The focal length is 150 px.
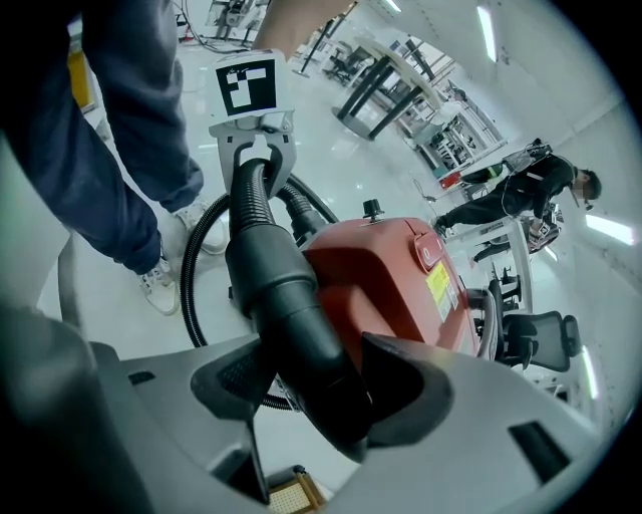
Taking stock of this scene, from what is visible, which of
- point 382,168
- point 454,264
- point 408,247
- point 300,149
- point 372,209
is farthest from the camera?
point 454,264

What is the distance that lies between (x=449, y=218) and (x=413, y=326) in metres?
1.77

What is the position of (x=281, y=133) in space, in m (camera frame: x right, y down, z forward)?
(-0.048, -0.163, 0.154)

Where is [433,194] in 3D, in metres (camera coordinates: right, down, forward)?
(1.741, -1.038, 1.875)

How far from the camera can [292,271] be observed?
11.1 cm

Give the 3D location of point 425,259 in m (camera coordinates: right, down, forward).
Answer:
(0.095, -0.002, 0.120)

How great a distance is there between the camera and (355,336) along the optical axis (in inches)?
4.04

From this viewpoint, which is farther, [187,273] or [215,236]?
[215,236]

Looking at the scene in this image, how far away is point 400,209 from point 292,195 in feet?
3.59

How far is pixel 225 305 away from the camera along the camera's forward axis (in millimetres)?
381

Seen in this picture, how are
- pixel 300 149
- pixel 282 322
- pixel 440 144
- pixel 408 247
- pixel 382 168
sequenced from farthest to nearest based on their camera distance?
pixel 440 144 → pixel 382 168 → pixel 300 149 → pixel 408 247 → pixel 282 322

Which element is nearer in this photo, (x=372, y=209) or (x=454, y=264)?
(x=372, y=209)

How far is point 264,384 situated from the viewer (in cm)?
9.0

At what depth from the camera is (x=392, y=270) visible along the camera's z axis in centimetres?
10.4

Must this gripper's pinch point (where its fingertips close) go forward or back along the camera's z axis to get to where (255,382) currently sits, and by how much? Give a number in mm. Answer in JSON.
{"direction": "back", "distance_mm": 25}

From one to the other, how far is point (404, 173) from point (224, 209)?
187.4 centimetres

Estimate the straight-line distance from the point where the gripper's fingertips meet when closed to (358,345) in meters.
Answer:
0.04

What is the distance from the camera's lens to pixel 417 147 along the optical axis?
2.60 m

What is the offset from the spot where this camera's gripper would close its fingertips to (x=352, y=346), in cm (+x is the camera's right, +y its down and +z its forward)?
(3.3, 1.5, 0.4)

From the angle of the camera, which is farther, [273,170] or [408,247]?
[273,170]

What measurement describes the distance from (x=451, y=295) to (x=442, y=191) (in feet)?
11.89

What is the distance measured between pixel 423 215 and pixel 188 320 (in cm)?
181.9

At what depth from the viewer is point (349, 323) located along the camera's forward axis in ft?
0.35

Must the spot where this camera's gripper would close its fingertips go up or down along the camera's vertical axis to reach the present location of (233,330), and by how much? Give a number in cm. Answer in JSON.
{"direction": "down", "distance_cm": 14.0}

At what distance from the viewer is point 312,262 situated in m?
0.15

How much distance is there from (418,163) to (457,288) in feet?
10.14

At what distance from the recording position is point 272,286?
0.11 meters
